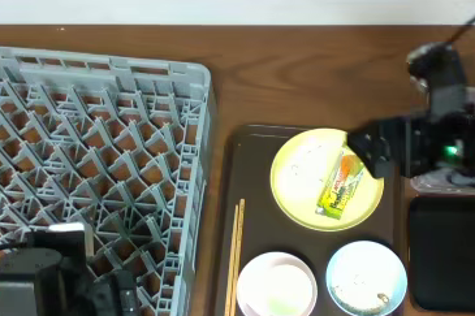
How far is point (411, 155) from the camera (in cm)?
62.3
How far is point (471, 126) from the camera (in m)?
0.585
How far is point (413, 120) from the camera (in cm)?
61.0
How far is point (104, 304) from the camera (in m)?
0.646
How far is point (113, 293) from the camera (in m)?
0.639
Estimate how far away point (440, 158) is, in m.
0.616
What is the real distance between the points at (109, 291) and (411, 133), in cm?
36.0
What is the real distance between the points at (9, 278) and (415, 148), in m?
0.418
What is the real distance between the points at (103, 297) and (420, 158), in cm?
37.1
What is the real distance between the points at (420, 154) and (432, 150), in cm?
1.4
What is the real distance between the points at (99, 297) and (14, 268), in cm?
13.4
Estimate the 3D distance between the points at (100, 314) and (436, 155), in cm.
39.7
